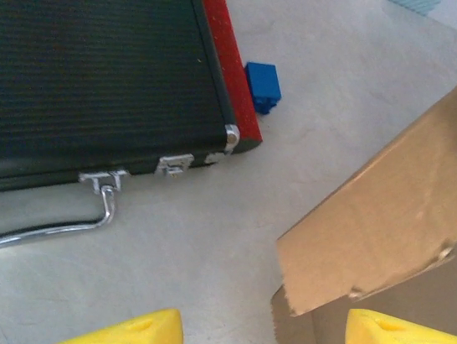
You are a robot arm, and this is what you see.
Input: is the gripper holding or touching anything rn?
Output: No, there's nothing visible held between the gripper fingers.
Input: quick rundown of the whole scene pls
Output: A black case with a metal handle and a red side sits at the upper left on a grey surface, with a small blue block next to its red side. A brown cardboard box is at the lower right, and a bit of something pale blue shows at the top right corner. Two yellow gripper tips poke in along the bottom edge.
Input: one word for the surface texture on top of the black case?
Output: Ribbed
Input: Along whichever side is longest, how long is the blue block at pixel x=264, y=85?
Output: around 0.048 m
